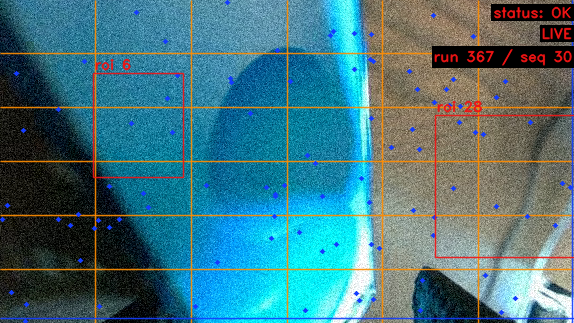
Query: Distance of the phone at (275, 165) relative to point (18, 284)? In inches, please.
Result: 2.3 inches
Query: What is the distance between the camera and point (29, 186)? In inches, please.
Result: 2.6 inches
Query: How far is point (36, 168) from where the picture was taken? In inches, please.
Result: 2.6 inches
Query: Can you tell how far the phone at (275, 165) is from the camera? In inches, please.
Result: 3.5 inches
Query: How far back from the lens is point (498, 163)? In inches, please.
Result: 9.0 inches
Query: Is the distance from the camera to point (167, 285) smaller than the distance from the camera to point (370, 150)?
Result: yes
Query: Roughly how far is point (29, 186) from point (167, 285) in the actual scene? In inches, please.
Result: 1.4 inches
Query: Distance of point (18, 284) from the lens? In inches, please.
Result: 2.8 inches
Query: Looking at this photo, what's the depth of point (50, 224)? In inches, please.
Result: 2.7 inches
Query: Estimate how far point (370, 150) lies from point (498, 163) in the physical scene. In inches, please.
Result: 6.0 inches
